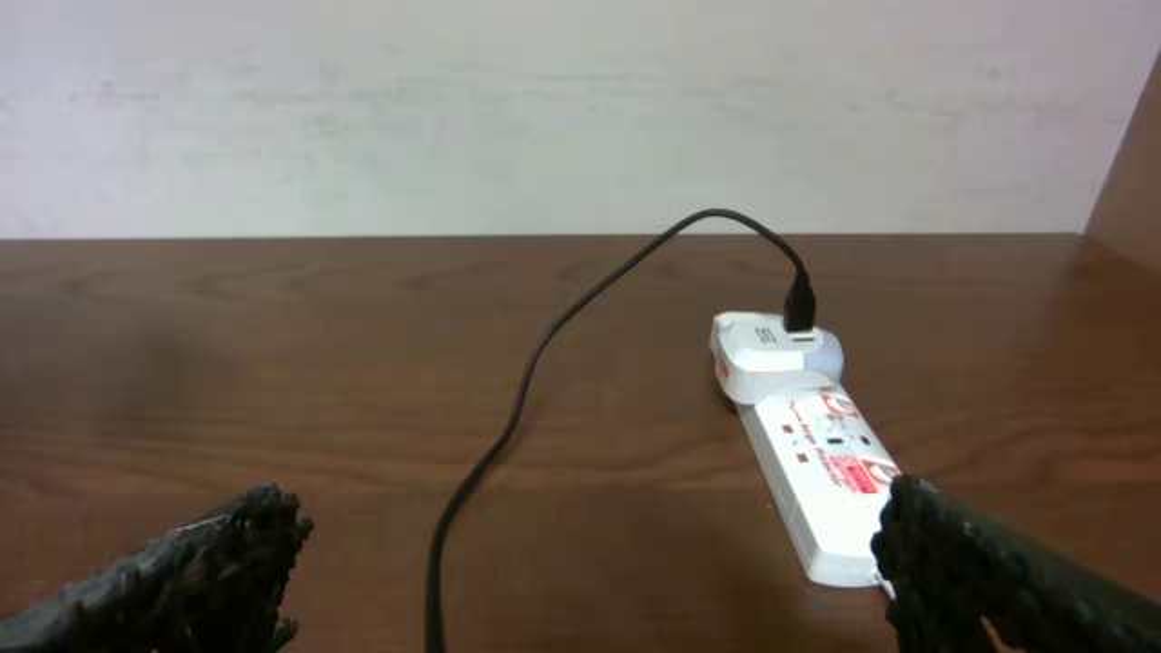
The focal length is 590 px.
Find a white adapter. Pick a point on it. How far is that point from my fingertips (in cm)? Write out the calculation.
Where the fingertips would meet: at (573, 539), depth ~ 9.5 cm
White adapter: at (828, 465), depth ~ 30.1 cm
Forward = object depth - fingertip depth = 30.1 - 9.5 = 20.6 cm
Right of the fingertips ~ 13.0 cm
Down from the fingertips ~ 3.8 cm
Straight-line distance = sqrt(forward**2 + right**2 + down**2) = sqrt(20.6**2 + 13.0**2 + 3.8**2) = 24.7 cm
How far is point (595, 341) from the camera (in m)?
0.44
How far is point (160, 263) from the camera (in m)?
0.57
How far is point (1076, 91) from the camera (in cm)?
55.2
